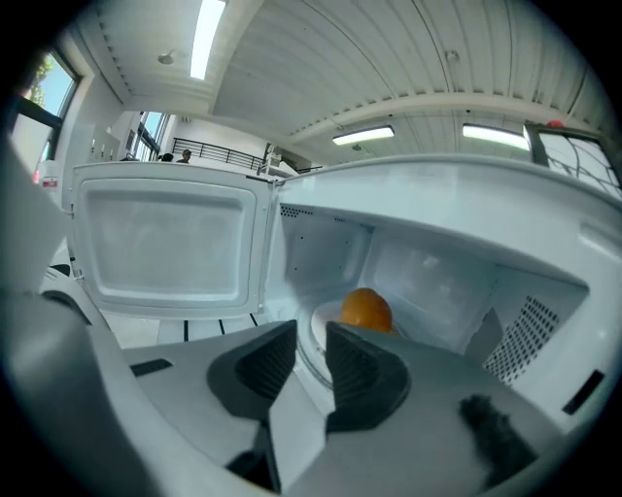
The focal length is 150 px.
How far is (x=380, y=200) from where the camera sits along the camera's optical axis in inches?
3.20

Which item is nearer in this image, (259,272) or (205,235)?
(205,235)

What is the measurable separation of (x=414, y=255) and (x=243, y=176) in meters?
0.363

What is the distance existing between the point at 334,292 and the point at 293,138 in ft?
11.677

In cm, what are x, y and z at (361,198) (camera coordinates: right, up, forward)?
(3.2, 3.3, 9.3)

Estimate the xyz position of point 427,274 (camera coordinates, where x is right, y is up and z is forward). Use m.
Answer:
(0.246, -0.058, 0.269)

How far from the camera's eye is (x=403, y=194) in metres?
0.069

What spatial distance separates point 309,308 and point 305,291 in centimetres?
4.5

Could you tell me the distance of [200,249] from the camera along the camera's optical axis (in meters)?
0.188

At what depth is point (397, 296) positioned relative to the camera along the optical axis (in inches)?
12.68

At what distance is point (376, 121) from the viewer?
5.888 ft

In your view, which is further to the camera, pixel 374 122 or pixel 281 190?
pixel 374 122

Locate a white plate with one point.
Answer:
(328,315)

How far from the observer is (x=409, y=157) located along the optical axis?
0.201 feet

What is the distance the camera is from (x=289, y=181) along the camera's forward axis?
0.185 meters

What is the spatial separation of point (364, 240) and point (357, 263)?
6.4cm

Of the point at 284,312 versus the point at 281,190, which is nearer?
the point at 281,190

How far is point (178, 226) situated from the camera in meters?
0.163
